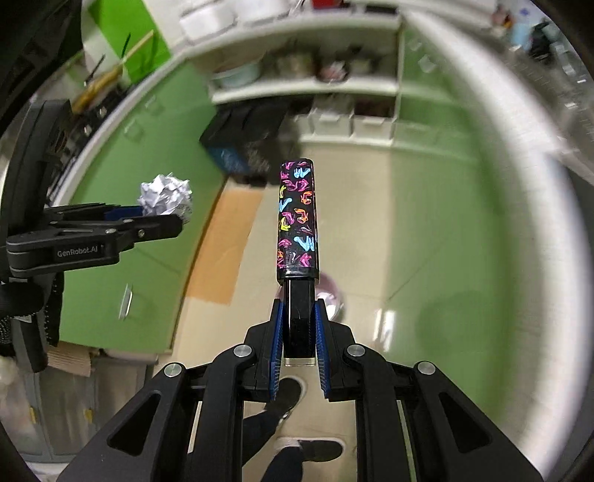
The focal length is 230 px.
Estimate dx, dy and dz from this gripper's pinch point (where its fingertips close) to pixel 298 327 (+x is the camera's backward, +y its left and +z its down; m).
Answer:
(0.018, 0.002, 0.002)

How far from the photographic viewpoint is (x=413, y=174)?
0.561 m

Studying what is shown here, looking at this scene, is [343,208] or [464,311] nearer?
[464,311]

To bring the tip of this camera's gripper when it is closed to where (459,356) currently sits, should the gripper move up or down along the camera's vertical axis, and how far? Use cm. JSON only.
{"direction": "down", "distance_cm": 7.6}

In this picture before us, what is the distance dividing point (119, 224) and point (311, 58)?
113.1 cm

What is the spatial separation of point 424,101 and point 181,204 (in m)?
0.523

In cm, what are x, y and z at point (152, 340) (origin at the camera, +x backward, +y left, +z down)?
(-82.1, 66.4, 40.3)

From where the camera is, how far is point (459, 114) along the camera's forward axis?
20.3 centimetres

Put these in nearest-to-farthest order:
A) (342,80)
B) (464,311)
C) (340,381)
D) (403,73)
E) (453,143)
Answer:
(340,381) < (464,311) < (453,143) < (403,73) < (342,80)

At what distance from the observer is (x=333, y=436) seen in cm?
66.9

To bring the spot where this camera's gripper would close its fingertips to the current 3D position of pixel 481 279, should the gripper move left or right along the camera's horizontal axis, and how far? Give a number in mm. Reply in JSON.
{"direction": "right", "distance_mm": 174}

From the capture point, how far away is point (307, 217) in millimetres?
130

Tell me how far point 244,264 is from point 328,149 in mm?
778

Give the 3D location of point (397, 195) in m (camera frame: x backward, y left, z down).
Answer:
(-0.869, -0.409, -0.235)

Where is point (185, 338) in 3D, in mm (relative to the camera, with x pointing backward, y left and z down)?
(-953, 551, 421)

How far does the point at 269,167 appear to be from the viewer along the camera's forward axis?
102.9 centimetres

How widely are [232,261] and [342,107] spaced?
3.190 ft

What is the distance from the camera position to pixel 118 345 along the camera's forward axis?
627 mm

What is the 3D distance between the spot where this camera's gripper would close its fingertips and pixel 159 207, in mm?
136

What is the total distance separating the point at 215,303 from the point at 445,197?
98.3cm

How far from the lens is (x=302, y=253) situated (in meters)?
0.123

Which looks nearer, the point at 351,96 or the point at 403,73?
the point at 403,73

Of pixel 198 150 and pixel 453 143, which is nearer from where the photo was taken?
pixel 453 143

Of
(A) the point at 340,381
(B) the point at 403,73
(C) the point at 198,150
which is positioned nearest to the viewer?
(A) the point at 340,381

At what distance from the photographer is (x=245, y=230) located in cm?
110.3

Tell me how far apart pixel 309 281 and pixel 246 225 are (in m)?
1.038

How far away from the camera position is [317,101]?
1.036 m
